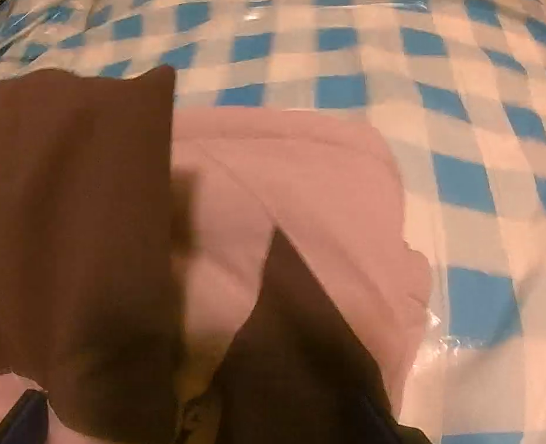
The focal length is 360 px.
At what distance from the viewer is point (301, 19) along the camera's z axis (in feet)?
1.526

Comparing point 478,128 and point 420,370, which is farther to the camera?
point 478,128

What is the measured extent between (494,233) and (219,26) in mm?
458

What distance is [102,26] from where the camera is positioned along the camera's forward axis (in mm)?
565

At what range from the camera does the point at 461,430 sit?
173 mm

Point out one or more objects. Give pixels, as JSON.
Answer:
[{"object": "brown sleeve", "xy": [273, 429]}, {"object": "checked cover", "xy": [490, 107]}]

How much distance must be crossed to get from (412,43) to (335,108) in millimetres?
179

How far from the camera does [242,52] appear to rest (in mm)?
455

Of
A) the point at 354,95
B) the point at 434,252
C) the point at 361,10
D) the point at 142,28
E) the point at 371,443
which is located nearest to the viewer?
the point at 371,443

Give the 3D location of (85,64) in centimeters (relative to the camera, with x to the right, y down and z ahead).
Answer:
(-30.1, -29.0, 52.5)

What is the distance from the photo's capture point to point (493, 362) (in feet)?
0.634

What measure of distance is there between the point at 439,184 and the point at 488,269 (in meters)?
0.084

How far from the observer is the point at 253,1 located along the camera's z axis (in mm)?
500

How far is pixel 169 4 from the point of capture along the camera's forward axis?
53.4 cm

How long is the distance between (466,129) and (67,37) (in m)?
0.687

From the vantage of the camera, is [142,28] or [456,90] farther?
[142,28]

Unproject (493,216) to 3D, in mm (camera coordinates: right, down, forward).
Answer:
(191, -14, 269)

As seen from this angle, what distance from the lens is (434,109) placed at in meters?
0.346
